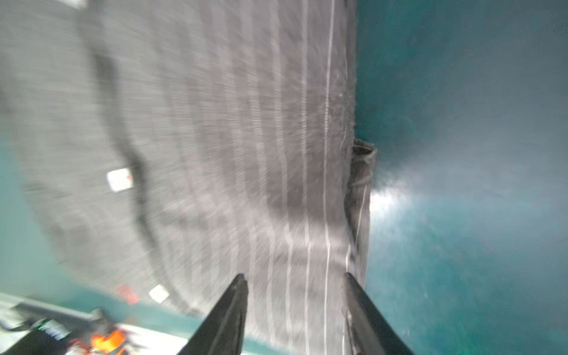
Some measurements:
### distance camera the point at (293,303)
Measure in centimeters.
13.9

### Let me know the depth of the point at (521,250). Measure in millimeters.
118

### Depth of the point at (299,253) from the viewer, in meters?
0.129

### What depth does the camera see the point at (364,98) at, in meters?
0.108

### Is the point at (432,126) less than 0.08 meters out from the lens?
No.

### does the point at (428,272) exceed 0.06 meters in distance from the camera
Yes.

